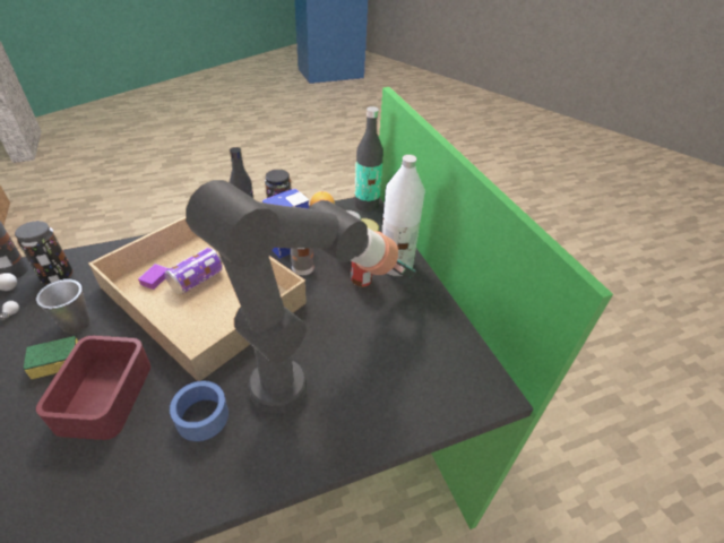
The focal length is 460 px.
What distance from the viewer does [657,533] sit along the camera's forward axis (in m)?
1.368

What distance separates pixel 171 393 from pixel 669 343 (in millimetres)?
1934

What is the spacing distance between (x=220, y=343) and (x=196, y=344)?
0.103m

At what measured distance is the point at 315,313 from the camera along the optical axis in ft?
3.534

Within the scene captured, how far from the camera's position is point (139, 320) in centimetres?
100.6

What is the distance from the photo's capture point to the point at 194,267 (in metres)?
1.083

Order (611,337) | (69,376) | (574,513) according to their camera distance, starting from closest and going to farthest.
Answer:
(69,376), (574,513), (611,337)

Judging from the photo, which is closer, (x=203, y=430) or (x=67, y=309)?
(x=203, y=430)

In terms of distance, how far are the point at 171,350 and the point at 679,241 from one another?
2.569m

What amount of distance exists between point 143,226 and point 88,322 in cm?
143.9

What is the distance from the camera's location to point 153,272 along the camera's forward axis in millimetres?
1121

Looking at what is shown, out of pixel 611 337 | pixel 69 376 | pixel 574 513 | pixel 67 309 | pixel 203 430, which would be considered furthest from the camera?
pixel 611 337

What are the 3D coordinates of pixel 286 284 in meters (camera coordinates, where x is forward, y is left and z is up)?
(1.110, 0.181, -0.031)

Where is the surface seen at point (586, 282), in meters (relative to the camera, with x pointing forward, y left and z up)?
(0.713, -0.348, -0.017)

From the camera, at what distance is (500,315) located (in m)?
0.956

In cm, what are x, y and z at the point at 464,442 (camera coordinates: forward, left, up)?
(125.8, -28.0, -46.8)

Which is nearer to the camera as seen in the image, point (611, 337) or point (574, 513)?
point (574, 513)

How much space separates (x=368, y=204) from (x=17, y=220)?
1.998 meters

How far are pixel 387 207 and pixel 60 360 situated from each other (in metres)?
0.749

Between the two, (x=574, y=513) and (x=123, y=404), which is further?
(x=574, y=513)

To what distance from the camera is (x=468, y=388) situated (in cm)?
94.5

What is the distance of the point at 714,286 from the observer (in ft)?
7.167

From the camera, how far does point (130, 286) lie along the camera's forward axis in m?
1.111
